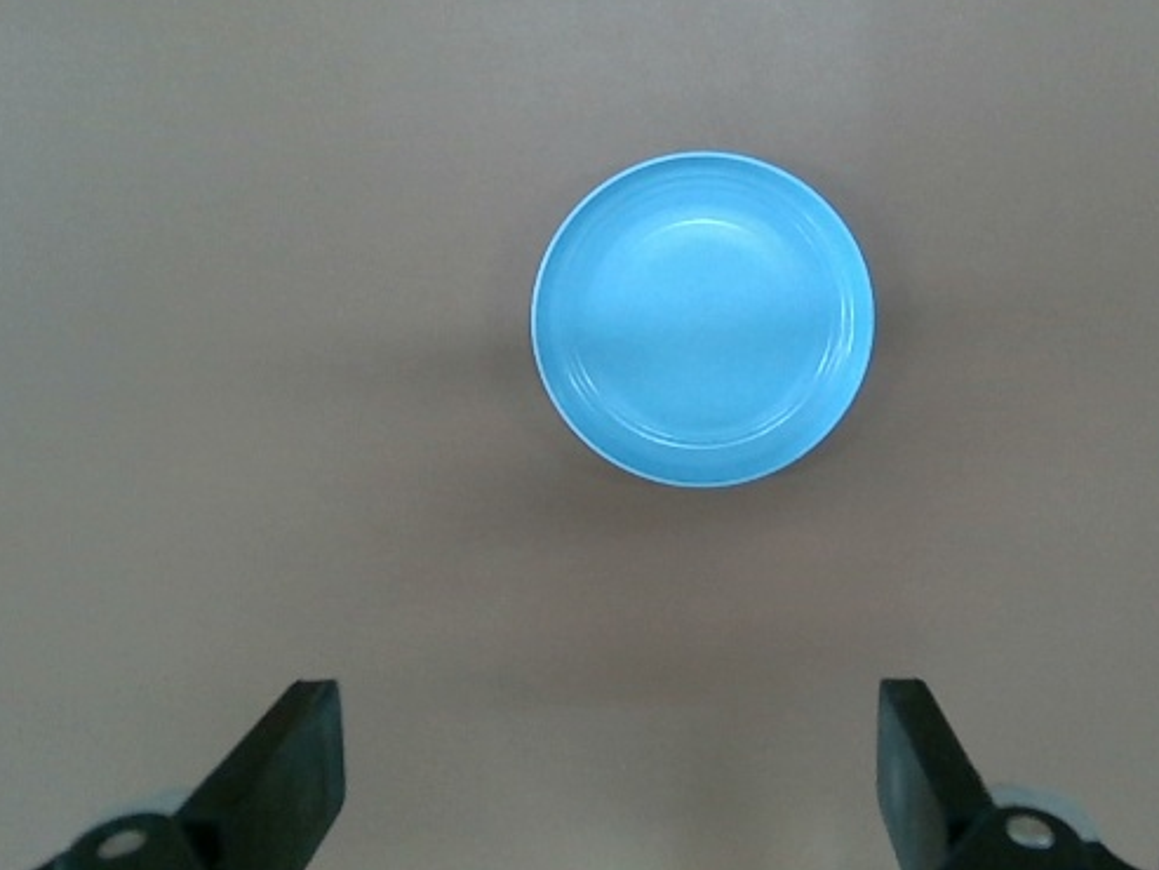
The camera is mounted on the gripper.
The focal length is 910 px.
The span of the blue plate seen at (701, 320) from edge to edge is 197 millimetres.
The blue plate seen at (701, 320) sits 543 millimetres from the camera.
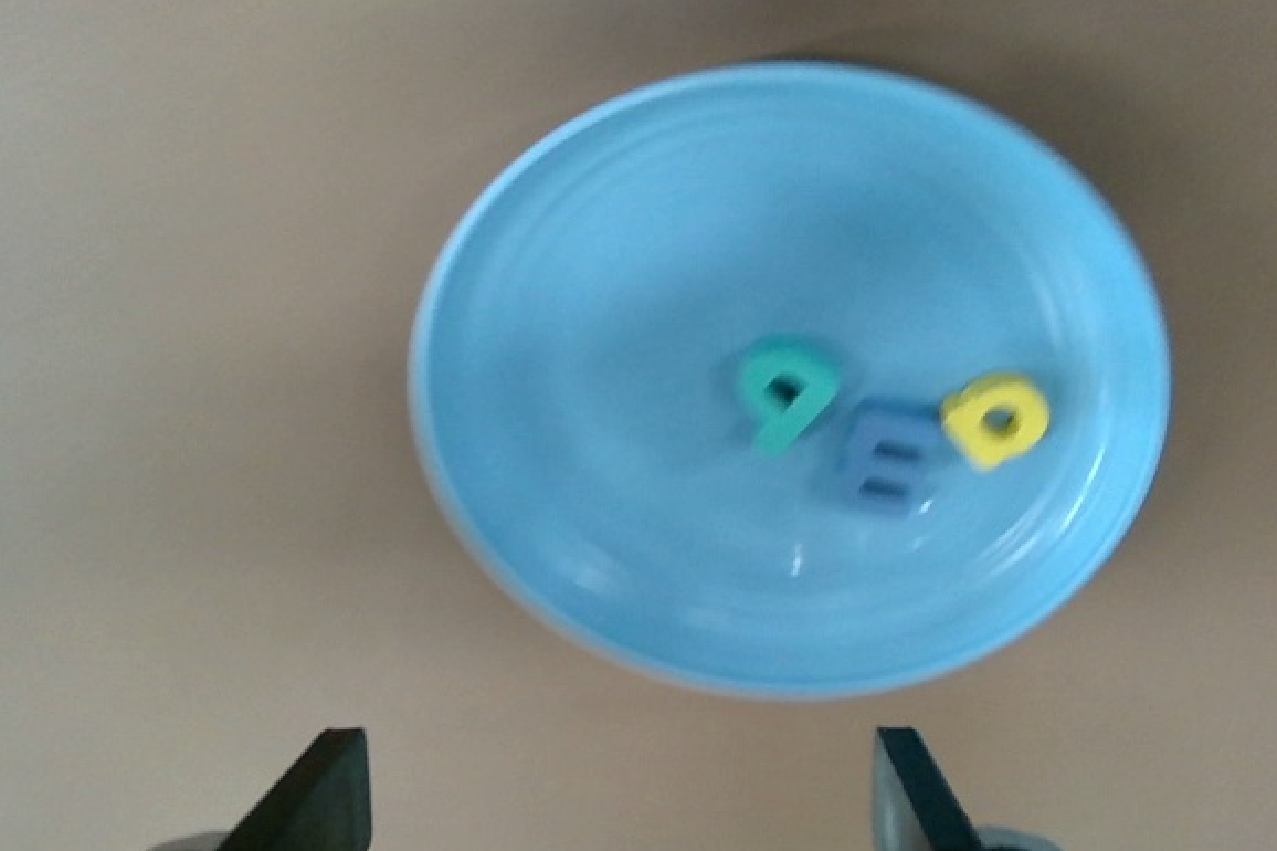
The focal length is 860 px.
The blue plate seen at (626, 261) sits 225 millimetres from the camera.
